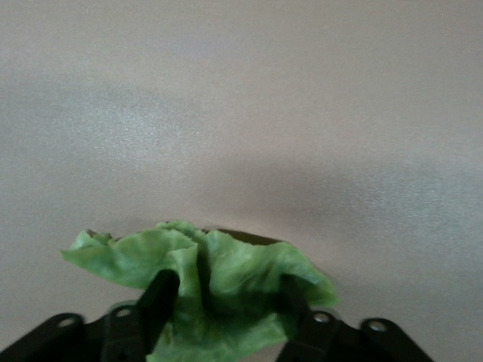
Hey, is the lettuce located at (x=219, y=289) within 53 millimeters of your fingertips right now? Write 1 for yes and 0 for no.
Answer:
1
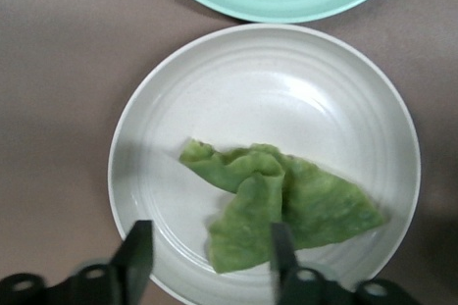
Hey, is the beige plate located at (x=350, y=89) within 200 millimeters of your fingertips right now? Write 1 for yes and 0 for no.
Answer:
1
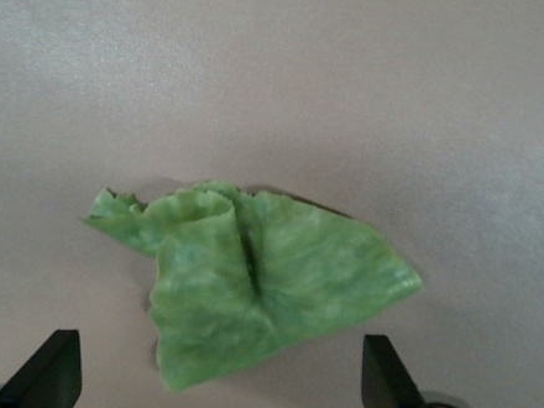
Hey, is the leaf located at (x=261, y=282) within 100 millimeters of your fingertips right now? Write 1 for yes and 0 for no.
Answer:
1
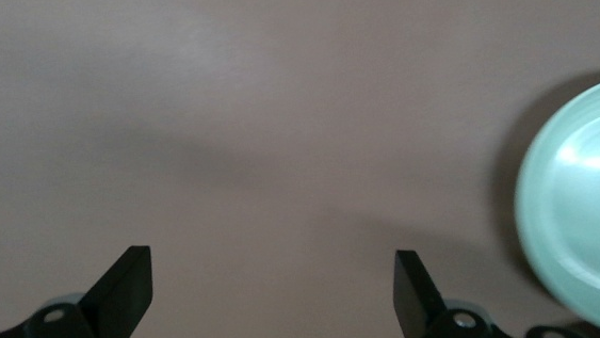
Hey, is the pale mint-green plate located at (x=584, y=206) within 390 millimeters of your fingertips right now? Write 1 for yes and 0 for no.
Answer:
1
